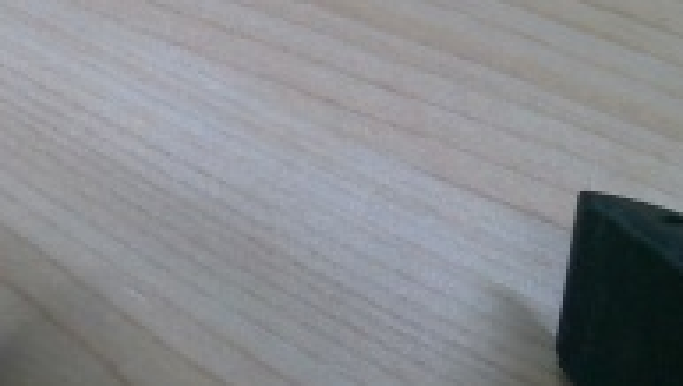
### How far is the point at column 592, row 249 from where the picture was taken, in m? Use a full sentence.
The depth of the point at column 592, row 249 is 0.089 m.

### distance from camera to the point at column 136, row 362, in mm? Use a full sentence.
The point at column 136, row 362 has a depth from the camera of 101 mm.

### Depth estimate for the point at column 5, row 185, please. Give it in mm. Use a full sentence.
The point at column 5, row 185 lies at roughly 110 mm from the camera.

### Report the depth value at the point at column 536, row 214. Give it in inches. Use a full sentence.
Seen from the camera, the point at column 536, row 214 lies at a depth of 4.8 in.

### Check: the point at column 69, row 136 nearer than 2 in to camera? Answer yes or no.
No

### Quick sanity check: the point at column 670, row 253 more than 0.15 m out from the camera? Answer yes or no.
No

